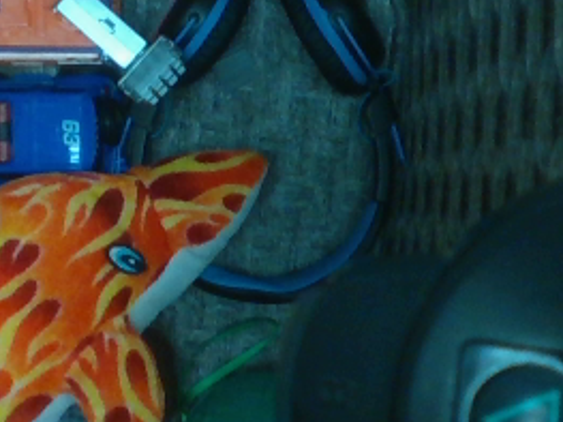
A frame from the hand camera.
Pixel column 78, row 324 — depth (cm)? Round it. 54
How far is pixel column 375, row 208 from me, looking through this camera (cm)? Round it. 62
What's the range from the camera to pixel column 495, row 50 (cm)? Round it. 46
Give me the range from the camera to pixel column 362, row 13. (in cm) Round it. 60
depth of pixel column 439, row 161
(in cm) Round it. 54
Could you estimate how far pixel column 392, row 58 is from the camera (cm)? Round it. 63
